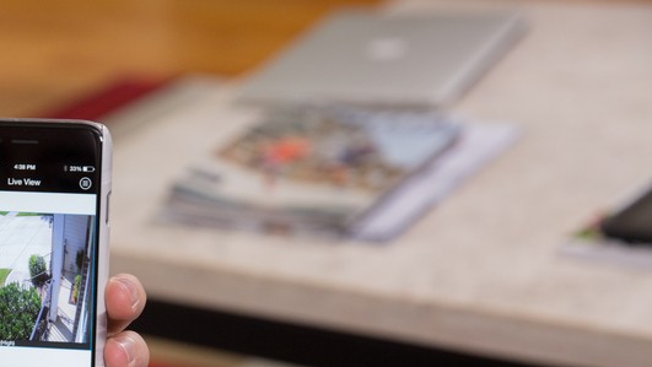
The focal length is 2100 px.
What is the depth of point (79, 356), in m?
0.90
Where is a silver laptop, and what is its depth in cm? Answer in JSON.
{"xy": [387, 59], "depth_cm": 178.1}
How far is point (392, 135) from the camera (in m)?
1.56
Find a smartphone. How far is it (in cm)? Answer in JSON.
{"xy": [21, 280], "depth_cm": 90.0}
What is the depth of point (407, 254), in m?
1.39
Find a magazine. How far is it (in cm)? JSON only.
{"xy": [308, 167], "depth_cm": 153.3}
